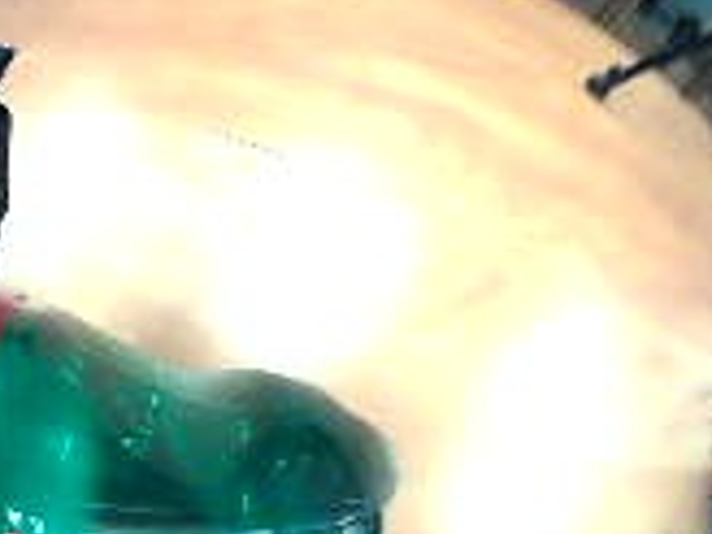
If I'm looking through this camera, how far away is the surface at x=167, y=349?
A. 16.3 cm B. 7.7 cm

A

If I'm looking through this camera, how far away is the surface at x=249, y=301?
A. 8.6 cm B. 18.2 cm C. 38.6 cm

B

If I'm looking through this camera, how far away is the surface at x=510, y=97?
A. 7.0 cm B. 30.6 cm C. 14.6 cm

B

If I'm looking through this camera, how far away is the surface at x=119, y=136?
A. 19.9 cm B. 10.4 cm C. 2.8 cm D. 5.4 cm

A

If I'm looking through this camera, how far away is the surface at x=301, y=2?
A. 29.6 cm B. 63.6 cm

A

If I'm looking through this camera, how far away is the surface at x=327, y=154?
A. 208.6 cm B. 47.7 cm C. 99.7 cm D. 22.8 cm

D

